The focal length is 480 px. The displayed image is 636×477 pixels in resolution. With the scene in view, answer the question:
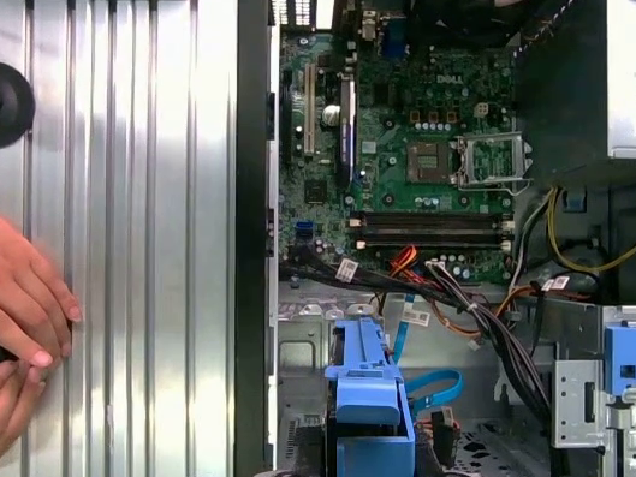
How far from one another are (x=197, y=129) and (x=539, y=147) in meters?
0.33

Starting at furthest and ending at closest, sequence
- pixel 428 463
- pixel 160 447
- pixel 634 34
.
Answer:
1. pixel 160 447
2. pixel 634 34
3. pixel 428 463

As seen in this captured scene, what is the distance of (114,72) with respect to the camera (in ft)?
1.59

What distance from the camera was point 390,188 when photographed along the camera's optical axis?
18.41 inches

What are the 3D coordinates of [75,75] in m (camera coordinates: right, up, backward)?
(-0.240, 0.161, -0.484)

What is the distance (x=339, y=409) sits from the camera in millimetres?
128

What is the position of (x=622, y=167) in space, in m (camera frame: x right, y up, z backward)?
(0.238, 0.056, -0.364)

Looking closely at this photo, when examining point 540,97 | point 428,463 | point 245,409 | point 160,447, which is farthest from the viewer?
point 160,447

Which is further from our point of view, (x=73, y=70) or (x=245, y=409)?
(x=73, y=70)

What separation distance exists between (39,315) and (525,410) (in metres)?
0.46

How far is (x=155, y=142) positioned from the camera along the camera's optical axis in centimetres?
48.2

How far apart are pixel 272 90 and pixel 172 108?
8.10 inches

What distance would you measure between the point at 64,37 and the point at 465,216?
0.43 meters

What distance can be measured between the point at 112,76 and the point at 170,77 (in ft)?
0.19

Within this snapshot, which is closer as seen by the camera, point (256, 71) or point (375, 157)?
point (256, 71)

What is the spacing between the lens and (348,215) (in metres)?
0.47

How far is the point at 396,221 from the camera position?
1.506ft

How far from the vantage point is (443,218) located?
0.46 m

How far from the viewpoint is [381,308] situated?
1.359ft

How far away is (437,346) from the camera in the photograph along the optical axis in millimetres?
477

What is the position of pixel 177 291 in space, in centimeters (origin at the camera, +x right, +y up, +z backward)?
(-13.8, -5.2, -47.3)

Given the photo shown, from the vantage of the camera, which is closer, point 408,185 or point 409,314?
point 409,314

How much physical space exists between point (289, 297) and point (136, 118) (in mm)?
233
